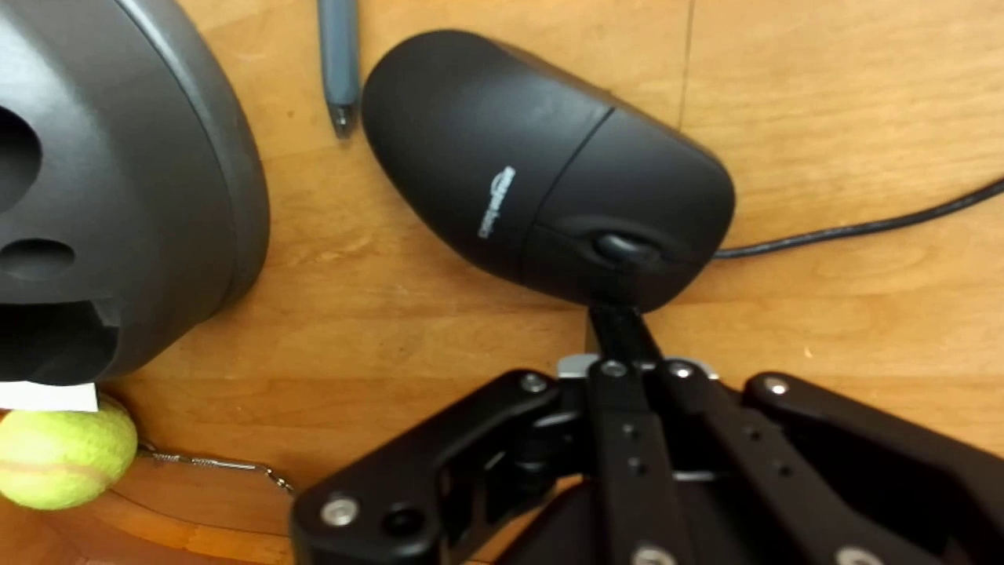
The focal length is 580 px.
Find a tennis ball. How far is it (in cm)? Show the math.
Location: (67, 450)
Edges: (59, 412), (76, 506)
Size in pixels = sqrt((76 - 59)^2 + (506 - 412)^2) = 96 px
Actual size: about 5.1 cm
Distance = focal length * actual size / size in pixels = 580 * 5.1 / 96 = 30.8 cm
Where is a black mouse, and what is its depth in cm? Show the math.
Location: (576, 198)
Edges: (364, 89), (706, 263)
Size in pixels = sqrt((706 - 364)^2 + (263 - 89)^2) = 384 px
Actual size: about 10.1 cm
Distance = focal length * actual size / size in pixels = 580 * 10.1 / 384 = 15.3 cm
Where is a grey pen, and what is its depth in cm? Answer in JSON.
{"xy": [343, 103], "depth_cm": 17.0}
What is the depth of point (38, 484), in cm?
28.8
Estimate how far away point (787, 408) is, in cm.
11.3
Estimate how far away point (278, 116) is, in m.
0.19
